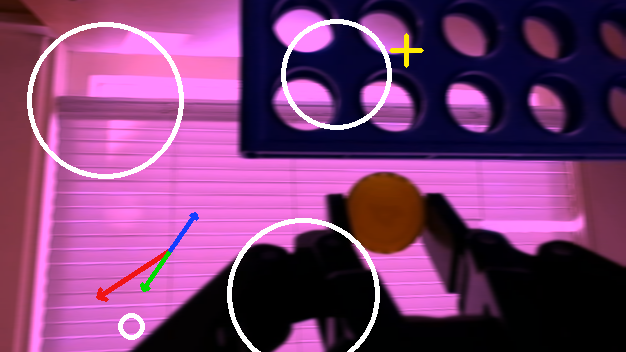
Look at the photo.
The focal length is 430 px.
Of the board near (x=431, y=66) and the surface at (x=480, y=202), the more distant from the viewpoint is the surface at (x=480, y=202).
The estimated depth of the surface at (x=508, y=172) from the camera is 76.9 centimetres.
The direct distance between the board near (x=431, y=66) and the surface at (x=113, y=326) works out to 65.6 centimetres.
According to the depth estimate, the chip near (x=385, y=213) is 15.8 centimetres from the camera.
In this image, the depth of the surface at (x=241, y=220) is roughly 69.6 centimetres.
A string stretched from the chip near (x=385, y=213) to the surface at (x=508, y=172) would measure 69.1 centimetres.
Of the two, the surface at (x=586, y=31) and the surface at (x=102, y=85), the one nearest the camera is the surface at (x=586, y=31).
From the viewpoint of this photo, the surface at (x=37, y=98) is 65.6 centimetres away.
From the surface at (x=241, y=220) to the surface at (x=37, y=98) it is 36.4 centimetres.
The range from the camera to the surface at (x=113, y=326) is 65.5 centimetres.
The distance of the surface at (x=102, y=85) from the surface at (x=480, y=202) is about 68.0 centimetres.
